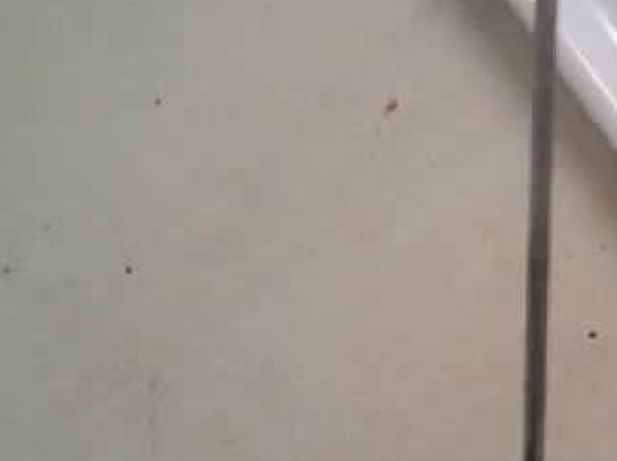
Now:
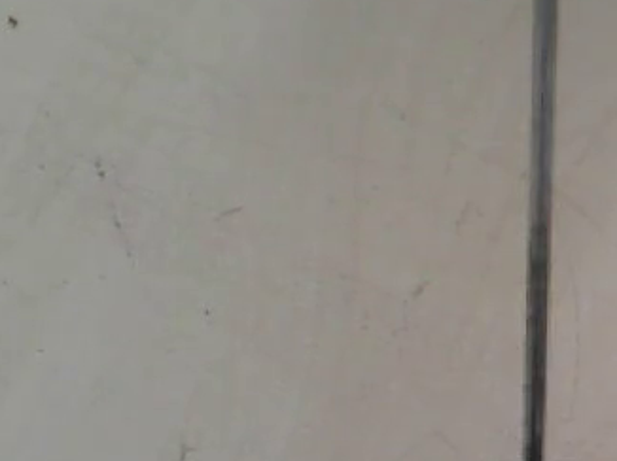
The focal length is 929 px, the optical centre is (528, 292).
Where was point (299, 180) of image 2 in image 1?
[283, 437]
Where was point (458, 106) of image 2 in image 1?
[405, 428]
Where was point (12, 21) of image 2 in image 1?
[128, 270]
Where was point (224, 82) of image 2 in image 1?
[253, 356]
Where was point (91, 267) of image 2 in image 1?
[126, 444]
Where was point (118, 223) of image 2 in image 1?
[153, 422]
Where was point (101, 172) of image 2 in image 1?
[153, 385]
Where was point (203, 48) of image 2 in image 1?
[246, 330]
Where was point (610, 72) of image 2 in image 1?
[515, 443]
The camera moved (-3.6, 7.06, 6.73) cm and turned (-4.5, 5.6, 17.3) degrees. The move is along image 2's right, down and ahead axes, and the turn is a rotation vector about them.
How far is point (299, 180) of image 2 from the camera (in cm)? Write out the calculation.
In image 1: (283, 437)
Lens distortion: small
Without the rotation = (283, 437) rotated by (4.5, -5.6, -17.3) degrees = (233, 448)
Shift in y = 448 − 180 = 268 px
Pixels from centre = 448 − 292 = 156 px
Depth = (focal length × move down − pixels from centre × move ahead) / shift = (929 × 7.06 − 156 × 6.73) / 268 = (6558.74 − 1049.88) / 268 = 5508.86 / 268 = 20.6 cm
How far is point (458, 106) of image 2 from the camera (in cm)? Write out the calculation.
In image 1: (405, 428)
Lens distortion: small
Without the rotation = (405, 428) rotated by (4.5, -5.6, -17.3) degrees = (350, 401)
Shift in y = 401 − 106 = 295 px
Pixels from centre = 401 − 292 = 109 px
Depth = (focal length × move down − pixels from centre × move ahead) / shift = (929 × 7.06 − 109 × 6.73) / 295 = (6558.74 − 733.57) / 295 = 5825.17 / 295 = 19.7 cm
